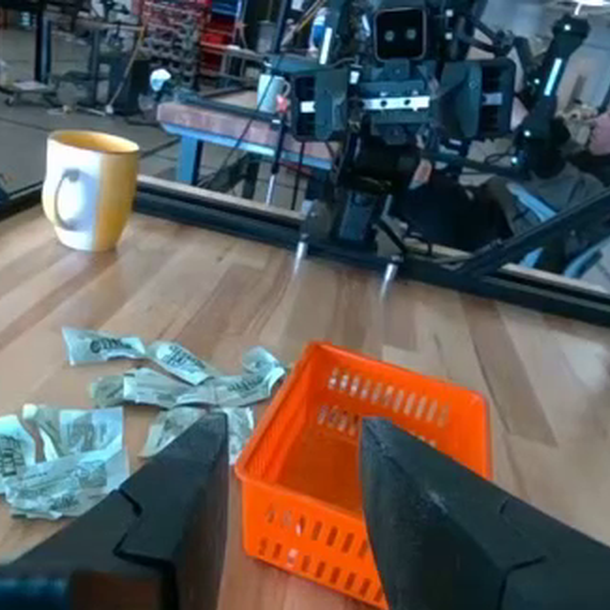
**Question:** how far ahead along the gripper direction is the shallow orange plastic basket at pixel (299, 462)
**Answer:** About 22.4 cm along the axis.

